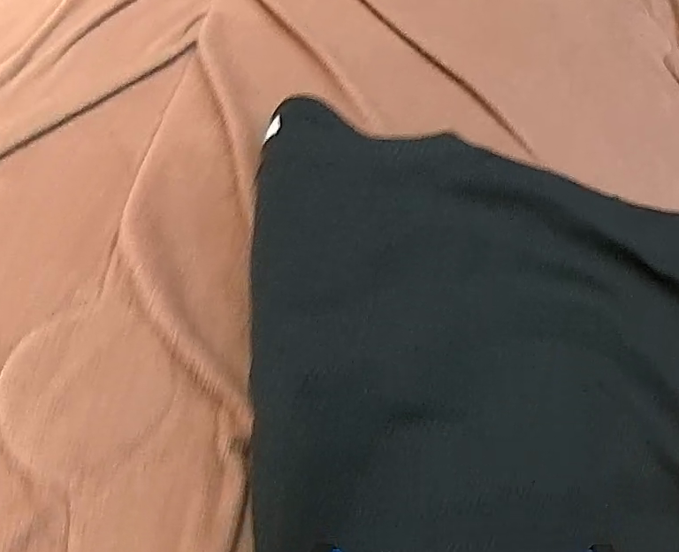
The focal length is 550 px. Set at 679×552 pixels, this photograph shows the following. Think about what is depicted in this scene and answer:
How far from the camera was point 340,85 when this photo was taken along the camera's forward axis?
24.8 cm

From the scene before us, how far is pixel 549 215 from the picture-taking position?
211 mm

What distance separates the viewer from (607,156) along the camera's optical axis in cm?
28.8

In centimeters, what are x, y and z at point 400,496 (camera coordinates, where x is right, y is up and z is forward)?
(1.6, -6.1, 14.3)

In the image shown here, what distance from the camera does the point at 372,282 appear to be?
0.570ft

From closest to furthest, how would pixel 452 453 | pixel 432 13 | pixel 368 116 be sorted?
pixel 452 453
pixel 368 116
pixel 432 13

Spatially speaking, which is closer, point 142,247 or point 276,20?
point 142,247

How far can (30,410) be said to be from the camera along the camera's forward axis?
14.1cm

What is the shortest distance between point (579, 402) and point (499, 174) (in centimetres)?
9.5

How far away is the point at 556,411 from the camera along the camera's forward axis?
16.3 centimetres

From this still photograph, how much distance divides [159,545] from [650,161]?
33.3 centimetres

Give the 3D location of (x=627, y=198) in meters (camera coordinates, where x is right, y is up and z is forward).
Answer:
(0.155, 0.050, 0.273)

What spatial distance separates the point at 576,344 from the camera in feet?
0.591

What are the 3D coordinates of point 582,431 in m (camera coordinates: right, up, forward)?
(0.080, -0.050, 0.162)

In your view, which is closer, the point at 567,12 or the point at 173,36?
the point at 173,36

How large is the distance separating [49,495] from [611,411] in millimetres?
185

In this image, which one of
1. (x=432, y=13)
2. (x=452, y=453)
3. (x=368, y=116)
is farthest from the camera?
(x=432, y=13)

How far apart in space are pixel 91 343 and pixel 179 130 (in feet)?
0.309

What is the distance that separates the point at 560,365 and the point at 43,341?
0.559 ft

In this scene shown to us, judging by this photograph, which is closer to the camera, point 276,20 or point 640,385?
point 640,385

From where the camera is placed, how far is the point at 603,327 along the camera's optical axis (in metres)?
0.190

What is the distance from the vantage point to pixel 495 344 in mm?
172

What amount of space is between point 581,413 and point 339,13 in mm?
241
